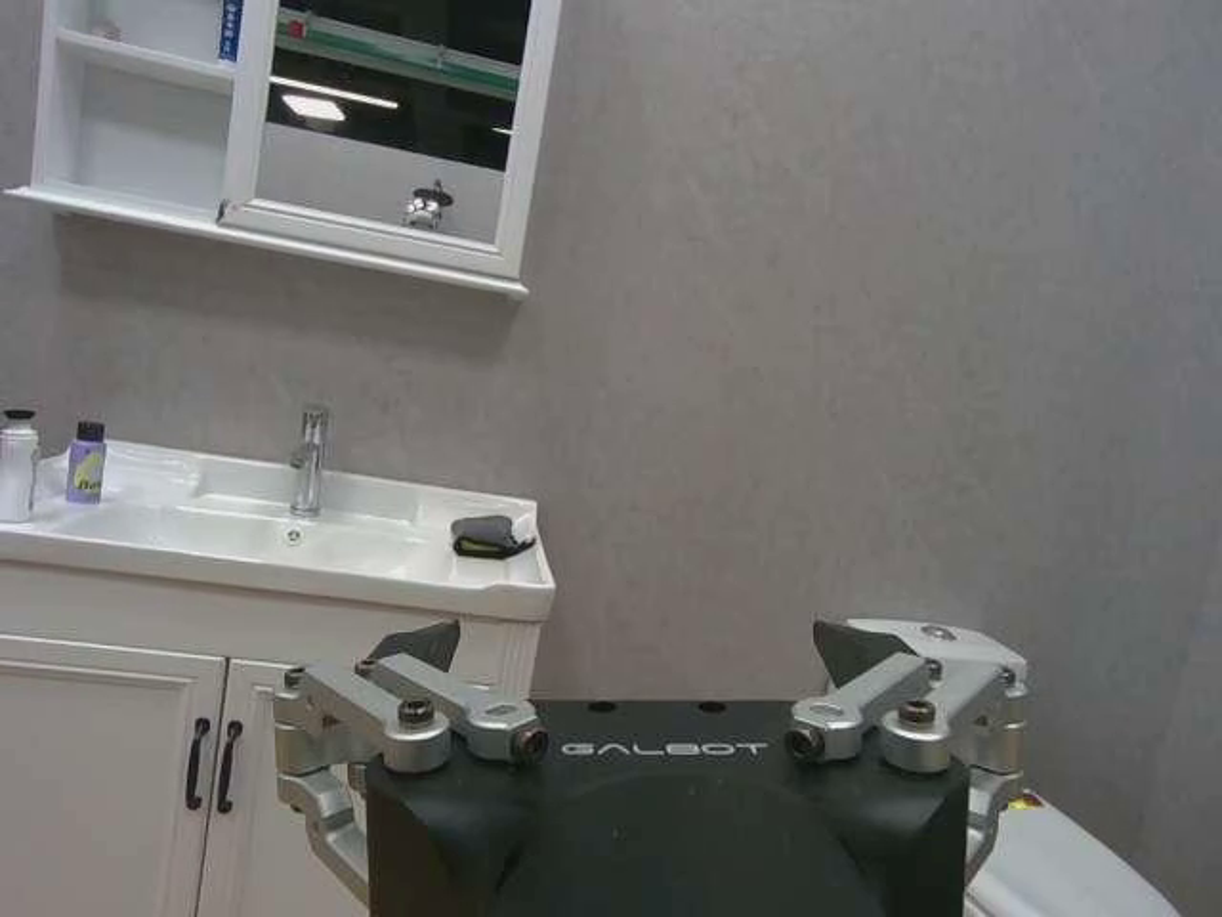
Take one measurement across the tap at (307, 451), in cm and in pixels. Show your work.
True size ≈ 18.9 cm
Edges: (301, 514), (313, 406)
Size in pixels = √((313 - 301)² + (514 - 406)²) = 109 px
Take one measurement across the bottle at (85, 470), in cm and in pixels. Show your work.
True size ≈ 12.4 cm
Edges: (83, 504), (89, 422)
Size in pixels = √((89 - 83)² + (504 - 422)²) = 82 px
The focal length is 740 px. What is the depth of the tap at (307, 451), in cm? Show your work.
Distance = focal length · true size / size in pixels = 740 · 18.9 / 109 = 128.3 cm
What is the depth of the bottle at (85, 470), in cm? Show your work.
Distance = focal length · true size / size in pixels = 740 · 12.4 / 82 = 111.9 cm
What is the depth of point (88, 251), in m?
1.225
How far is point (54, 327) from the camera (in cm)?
123.4
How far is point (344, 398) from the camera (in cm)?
132.7
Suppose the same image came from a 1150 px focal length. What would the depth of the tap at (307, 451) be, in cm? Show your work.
Distance = focal length · true size / size in pixels = 1150 · 18.9 / 109 = 199.4 cm
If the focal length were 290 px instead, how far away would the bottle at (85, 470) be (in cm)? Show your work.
Distance = focal length · true size / size in pixels = 290 · 12.4 / 82 = 43.9 cm
